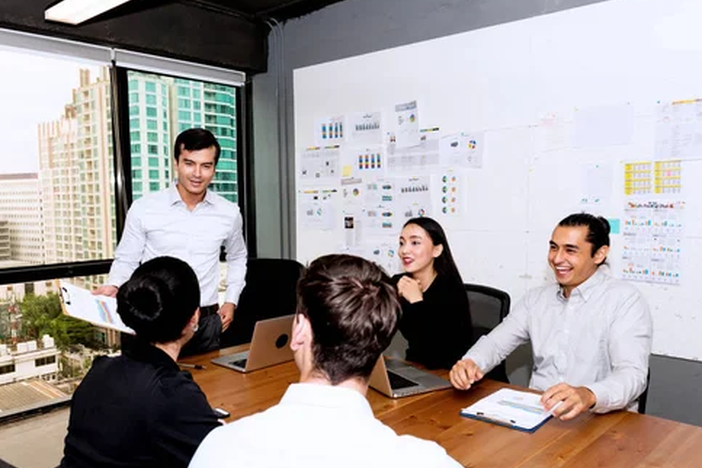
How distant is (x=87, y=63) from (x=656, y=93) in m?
3.22

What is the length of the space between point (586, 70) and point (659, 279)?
1103 mm

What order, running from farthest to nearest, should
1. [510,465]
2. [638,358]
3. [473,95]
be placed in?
[473,95], [638,358], [510,465]

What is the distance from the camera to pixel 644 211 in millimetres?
2949

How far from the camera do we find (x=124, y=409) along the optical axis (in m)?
1.27

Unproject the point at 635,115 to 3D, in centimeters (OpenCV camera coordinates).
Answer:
(137, -57, 296)

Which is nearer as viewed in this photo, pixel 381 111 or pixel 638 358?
pixel 638 358

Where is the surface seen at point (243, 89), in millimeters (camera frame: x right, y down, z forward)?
(-868, -1163, 4773)

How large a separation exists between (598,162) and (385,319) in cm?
243

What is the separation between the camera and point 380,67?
13.0 ft

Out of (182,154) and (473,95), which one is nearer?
(182,154)

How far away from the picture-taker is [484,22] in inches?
138

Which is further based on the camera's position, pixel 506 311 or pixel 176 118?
pixel 176 118

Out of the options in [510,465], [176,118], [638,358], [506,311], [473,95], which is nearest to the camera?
[510,465]

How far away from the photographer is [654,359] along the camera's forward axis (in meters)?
3.01

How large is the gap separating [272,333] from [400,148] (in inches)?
78.0

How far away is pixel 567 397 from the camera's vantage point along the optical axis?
1.67 meters

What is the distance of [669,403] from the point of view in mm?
2991

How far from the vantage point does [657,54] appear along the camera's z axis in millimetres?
2904

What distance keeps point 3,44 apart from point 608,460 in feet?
11.6

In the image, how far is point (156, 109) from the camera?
13.9 feet

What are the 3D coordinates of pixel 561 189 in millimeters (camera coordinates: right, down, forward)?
(1101, -231, 3187)

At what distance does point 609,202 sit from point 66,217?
3.28 meters
